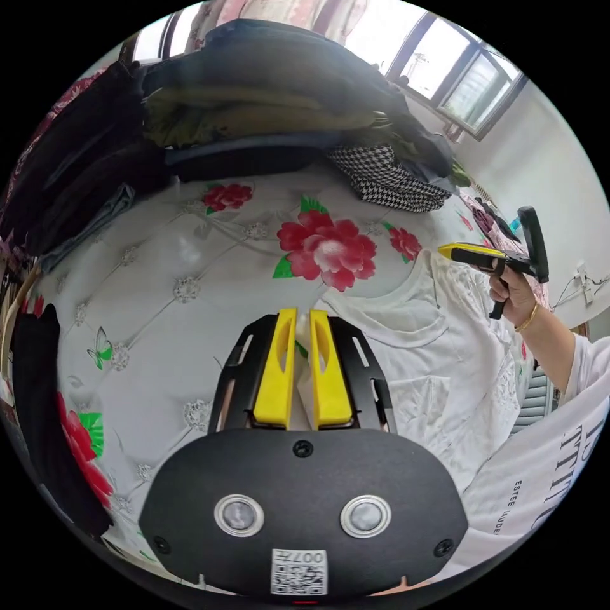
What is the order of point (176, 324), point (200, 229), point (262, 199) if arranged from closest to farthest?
point (176, 324), point (200, 229), point (262, 199)

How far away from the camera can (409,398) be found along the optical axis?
0.19m

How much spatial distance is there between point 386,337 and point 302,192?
25.7 cm

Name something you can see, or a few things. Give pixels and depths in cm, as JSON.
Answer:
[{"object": "floral bedspread", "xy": [171, 298], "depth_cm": 16.2}]

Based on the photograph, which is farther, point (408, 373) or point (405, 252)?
point (405, 252)

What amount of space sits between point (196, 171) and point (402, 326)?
0.39m

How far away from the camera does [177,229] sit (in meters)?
0.19

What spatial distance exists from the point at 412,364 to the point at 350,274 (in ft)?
0.47

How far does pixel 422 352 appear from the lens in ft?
0.69

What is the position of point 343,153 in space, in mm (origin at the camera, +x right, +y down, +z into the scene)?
(61, -267, 229)

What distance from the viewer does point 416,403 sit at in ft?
0.61

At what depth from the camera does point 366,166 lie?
226 millimetres

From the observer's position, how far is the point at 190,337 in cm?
15.6

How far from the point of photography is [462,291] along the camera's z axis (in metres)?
0.28

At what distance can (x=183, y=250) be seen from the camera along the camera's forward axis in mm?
182

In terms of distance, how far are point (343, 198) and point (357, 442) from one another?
336 mm

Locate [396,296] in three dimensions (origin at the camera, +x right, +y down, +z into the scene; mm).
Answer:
(125, -21, 231)

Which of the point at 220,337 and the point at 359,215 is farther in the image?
the point at 359,215
